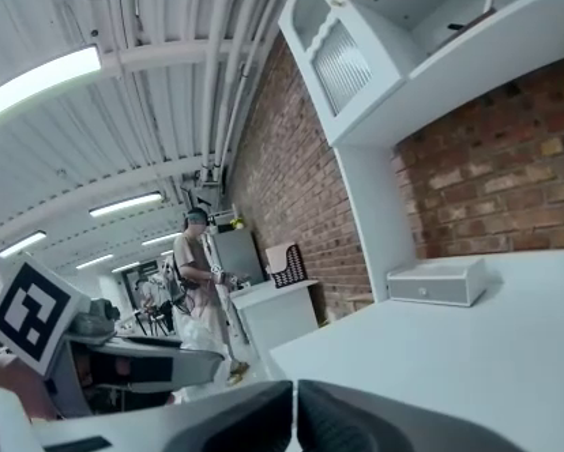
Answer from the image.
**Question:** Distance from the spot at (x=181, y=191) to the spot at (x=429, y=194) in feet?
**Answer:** 13.3 ft

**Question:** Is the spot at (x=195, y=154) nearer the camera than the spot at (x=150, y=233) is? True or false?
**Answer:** True

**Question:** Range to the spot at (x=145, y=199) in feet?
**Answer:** 9.9 ft

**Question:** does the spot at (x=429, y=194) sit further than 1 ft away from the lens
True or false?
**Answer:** True

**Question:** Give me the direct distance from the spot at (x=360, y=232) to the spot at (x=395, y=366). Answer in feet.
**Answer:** 1.3 ft

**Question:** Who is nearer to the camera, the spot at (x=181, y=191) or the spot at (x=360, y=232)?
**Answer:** The spot at (x=360, y=232)

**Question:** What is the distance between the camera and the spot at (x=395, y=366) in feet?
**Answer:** 0.8 ft

